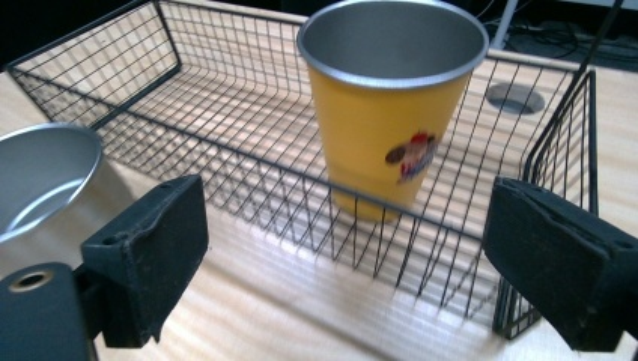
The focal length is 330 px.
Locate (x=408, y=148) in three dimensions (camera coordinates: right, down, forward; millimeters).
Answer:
(43, -15, 156)

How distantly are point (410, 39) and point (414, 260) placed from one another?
13.0cm

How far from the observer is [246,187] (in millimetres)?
248

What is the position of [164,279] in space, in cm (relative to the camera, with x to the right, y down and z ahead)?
(-3.2, 2.1, 6.9)

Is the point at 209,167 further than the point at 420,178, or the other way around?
the point at 209,167

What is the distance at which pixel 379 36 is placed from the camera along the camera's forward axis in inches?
7.42

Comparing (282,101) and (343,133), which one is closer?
(343,133)

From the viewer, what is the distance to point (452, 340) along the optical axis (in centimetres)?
16.9

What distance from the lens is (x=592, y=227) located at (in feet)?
0.206

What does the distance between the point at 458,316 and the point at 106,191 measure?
19.2cm

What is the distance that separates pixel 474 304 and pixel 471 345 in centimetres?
2.2

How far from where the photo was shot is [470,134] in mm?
269

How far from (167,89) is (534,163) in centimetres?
34.6

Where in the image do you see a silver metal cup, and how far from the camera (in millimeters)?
(38, 173), 187 millimeters

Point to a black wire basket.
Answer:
(187, 83)

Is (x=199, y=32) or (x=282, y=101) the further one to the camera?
(x=199, y=32)

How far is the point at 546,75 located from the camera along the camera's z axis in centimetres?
31.7

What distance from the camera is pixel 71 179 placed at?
0.195m

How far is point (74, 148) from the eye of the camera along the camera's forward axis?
184 millimetres
